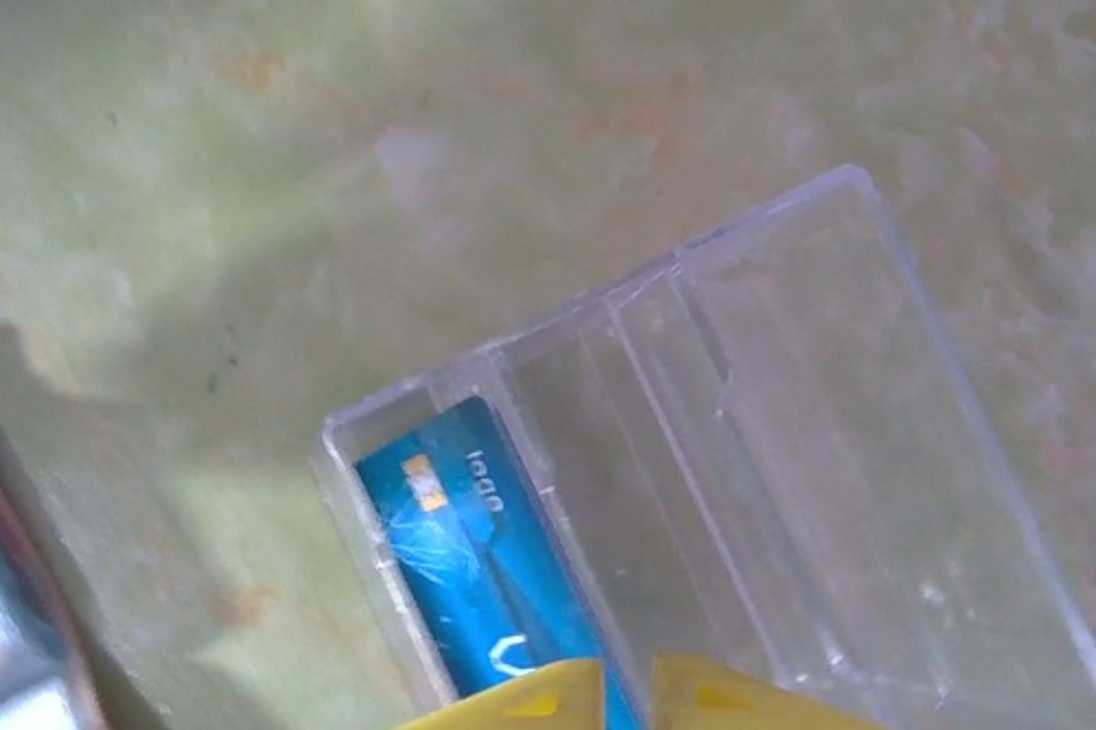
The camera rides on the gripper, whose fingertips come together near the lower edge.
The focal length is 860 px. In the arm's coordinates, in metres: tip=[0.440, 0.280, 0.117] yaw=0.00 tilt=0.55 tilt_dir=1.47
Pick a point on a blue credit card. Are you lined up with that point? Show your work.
Blue credit card: pixel (482, 569)
Going straight down, the gripper lands at: (599, 575)
Error right in the image ≈ -0.023 m
Error up in the image ≈ 0.007 m
Image right, in the arm's axes = (cos(yaw), sin(yaw)) = (cos(0.00), sin(0.00)) = (1.000, 0.000)
Image up, in the arm's axes = (-sin(yaw), cos(yaw)) = (0.000, 1.000)
Move = error right × image right + error up × image up = -0.023 × (1.000, 0.000) + 0.007 × (0.000, 1.000) = (-0.023, 0.007) m
New position = tip + move = (0.440, 0.280) + (-0.023, 0.007) = (0.417, 0.287) m
Distance to move = √((-0.023)² + 0.007²) = 0.024 m
Lined up (within 0.02 m)? 0.024 ≥ 0.02, so no
